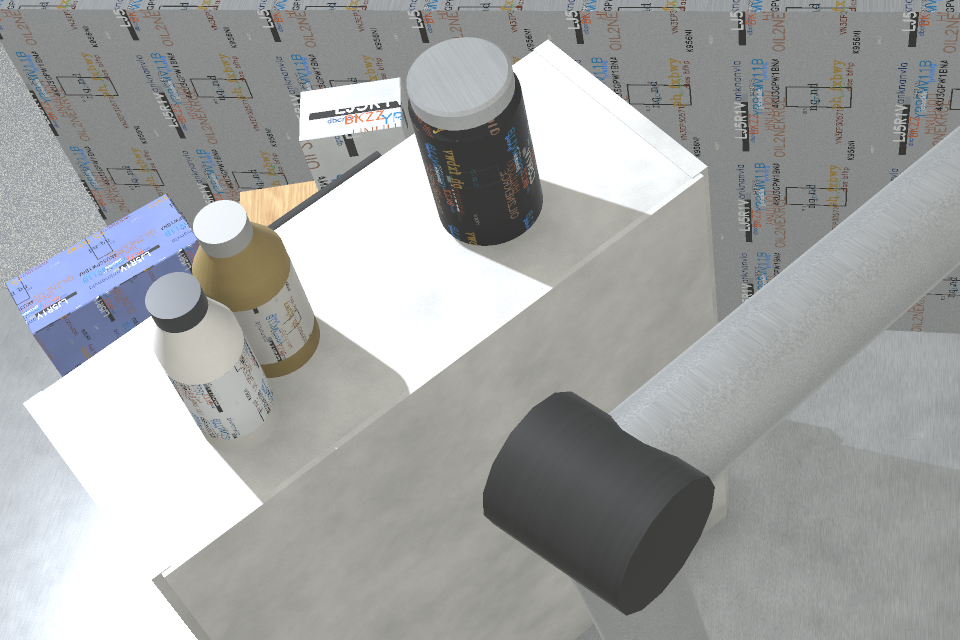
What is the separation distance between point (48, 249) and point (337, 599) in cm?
191.0

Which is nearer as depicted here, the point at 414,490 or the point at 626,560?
the point at 626,560

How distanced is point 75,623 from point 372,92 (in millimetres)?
540

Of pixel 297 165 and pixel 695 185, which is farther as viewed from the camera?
pixel 297 165

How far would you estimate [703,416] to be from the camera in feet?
2.007

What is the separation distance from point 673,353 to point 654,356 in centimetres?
2.1

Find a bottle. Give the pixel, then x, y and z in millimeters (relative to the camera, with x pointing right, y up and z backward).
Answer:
(255, 286), at (-123, 18, -864)

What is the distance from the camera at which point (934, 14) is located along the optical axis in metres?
1.482

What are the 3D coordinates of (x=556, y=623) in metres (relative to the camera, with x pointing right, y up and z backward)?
(0.061, -0.241, -1.247)

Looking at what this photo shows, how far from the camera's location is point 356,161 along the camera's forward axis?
1.438 metres

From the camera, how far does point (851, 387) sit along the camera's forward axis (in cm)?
138.4

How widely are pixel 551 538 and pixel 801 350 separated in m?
0.131

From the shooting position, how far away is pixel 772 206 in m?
1.760

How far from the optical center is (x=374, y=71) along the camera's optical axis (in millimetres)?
1680

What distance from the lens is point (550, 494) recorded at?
59.0 cm

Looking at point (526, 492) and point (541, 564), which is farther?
point (541, 564)

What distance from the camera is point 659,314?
1039 mm

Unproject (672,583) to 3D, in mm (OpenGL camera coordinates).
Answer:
(81, -110, -658)
